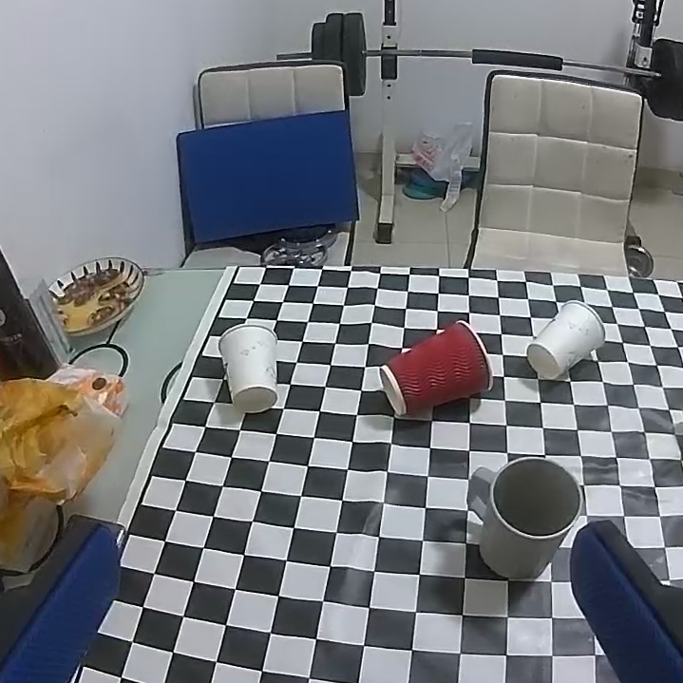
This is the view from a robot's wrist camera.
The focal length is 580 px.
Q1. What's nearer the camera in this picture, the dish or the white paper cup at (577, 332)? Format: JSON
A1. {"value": "white paper cup"}

